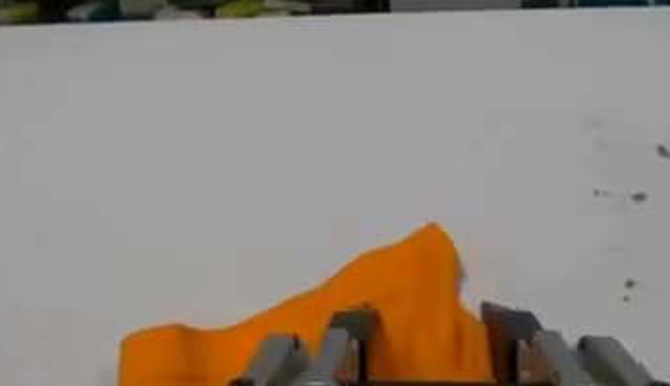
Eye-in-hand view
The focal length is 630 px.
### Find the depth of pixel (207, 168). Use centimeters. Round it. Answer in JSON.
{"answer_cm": 31}

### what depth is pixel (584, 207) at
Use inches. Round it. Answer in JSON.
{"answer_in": 10}

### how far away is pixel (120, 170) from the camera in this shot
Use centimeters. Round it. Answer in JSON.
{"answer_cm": 32}

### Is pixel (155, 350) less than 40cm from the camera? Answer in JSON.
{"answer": true}

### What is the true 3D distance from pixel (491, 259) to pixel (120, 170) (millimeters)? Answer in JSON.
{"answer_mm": 184}

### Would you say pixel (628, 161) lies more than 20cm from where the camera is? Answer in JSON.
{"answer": true}

